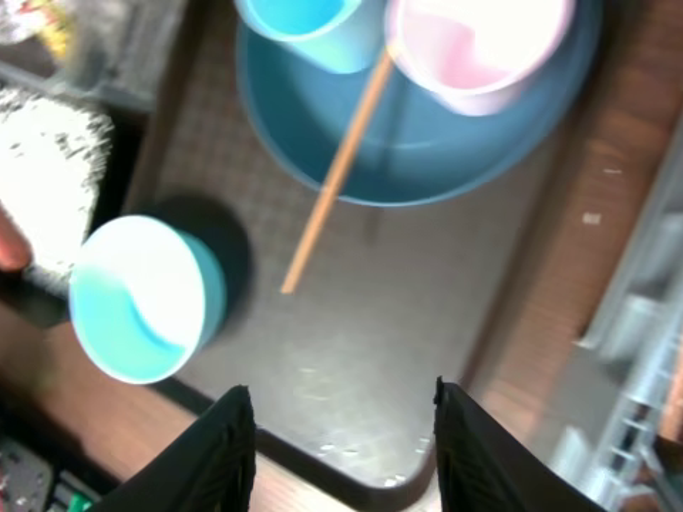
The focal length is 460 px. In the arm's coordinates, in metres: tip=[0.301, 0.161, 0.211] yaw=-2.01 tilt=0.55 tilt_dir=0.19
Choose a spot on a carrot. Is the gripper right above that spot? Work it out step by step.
Carrot: at (7, 248)
Where the gripper would land: (449, 309)
Offset right in the image: about -0.381 m
Offset up in the image: about 0.042 m
Image right, in the arm's axes = (cos(yaw), sin(yaw)) = (cos(-2.01), sin(-2.01)) = (-0.425, -0.905)
Image up, in the arm's axes = (-sin(yaw), cos(yaw)) = (0.905, -0.425)
Move = offset right * image right + offset up * image up = -0.381 * (-0.425, -0.905) + 0.042 * (0.905, -0.425) = (0.200, 0.327) m
Goal = tip + move = (0.301, 0.161) + (0.200, 0.327) = (0.501, 0.488) m
Length of the move = sqrt(0.200^2 + 0.327^2) = 0.383 m
Lined up (within 0.02 m)? 0.383 >= 0.02, so no
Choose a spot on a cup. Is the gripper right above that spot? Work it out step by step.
Cup: at (470, 44)
Where the gripper would land: (449, 309)
Offset right in the image: about 0.019 m
Offset up in the image: about 0.135 m
Image right, in the arm's axes = (cos(yaw), sin(yaw)) = (cos(-2.01), sin(-2.01)) = (-0.425, -0.905)
Image up, in the arm's axes = (-sin(yaw), cos(yaw)) = (0.905, -0.425)
Move = offset right * image right + offset up * image up = 0.019 * (-0.425, -0.905) + 0.135 * (0.905, -0.425) = (0.114, -0.075) m
Goal = tip + move = (0.301, 0.161) + (0.114, -0.075) = (0.415, 0.086) m
Length of the move = sqrt(0.114^2 + (-0.075)^2) = 0.136 m
Lined up (within 0.02 m)? 0.136 >= 0.02, so no
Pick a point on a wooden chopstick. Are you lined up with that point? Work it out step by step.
Wooden chopstick: at (343, 161)
Where the gripper would land: (449, 309)
Offset right in the image: about -0.058 m
Offset up in the image: about 0.092 m
Image right, in the arm's axes = (cos(yaw), sin(yaw)) = (cos(-2.01), sin(-2.01)) = (-0.425, -0.905)
Image up, in the arm's axes = (-sin(yaw), cos(yaw)) = (0.905, -0.425)
Move = offset right * image right + offset up * image up = -0.058 * (-0.425, -0.905) + 0.092 * (0.905, -0.425) = (0.108, 0.013) m
Goal = tip + move = (0.301, 0.161) + (0.108, 0.013) = (0.409, 0.174) m
Length of the move = sqrt(0.108^2 + 0.013^2) = 0.109 m
Lined up (within 0.02 m)? 0.109 >= 0.02, so no
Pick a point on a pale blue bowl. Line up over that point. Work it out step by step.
Pale blue bowl: at (134, 353)
Where the gripper would land: (449, 309)
Offset right in the image: about -0.237 m
Offset up in the image: about -0.042 m
Image right, in the arm's axes = (cos(yaw), sin(yaw)) = (cos(-2.01), sin(-2.01)) = (-0.425, -0.905)
Image up, in the arm's axes = (-sin(yaw), cos(yaw)) = (0.905, -0.425)
Move = offset right * image right + offset up * image up = -0.237 * (-0.425, -0.905) + (-0.042) * (0.905, -0.425) = (0.063, 0.232) m
Goal = tip + move = (0.301, 0.161) + (0.063, 0.232) = (0.364, 0.393) m
Length of the move = sqrt(0.063^2 + 0.232^2) = 0.240 m
Already lined up (within 0.02 m)? 0.240 >= 0.02, so no
